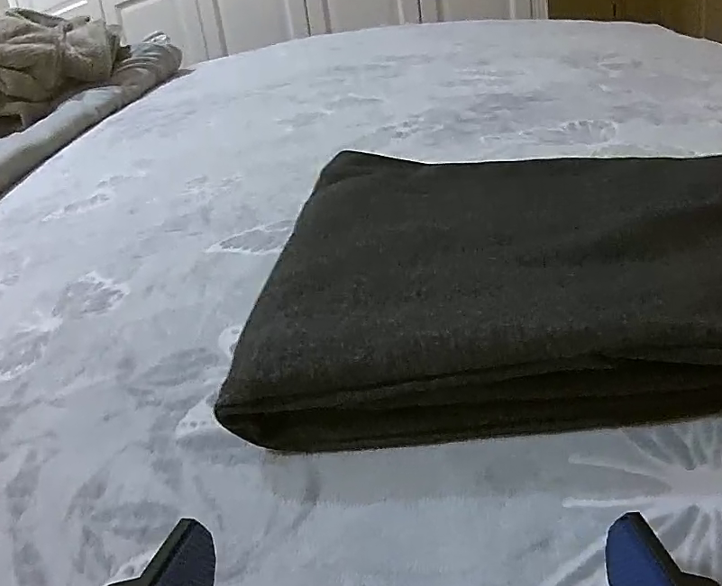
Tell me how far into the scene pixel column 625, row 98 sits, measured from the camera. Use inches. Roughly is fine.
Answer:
20 inches, roughly.
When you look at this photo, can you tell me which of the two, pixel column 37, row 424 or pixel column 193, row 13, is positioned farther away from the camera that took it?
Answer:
Pixel column 193, row 13, I'd say.
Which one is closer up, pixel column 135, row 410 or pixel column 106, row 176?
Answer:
Looks like pixel column 135, row 410.
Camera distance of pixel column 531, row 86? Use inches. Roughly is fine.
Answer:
Somewhere near 23 inches.
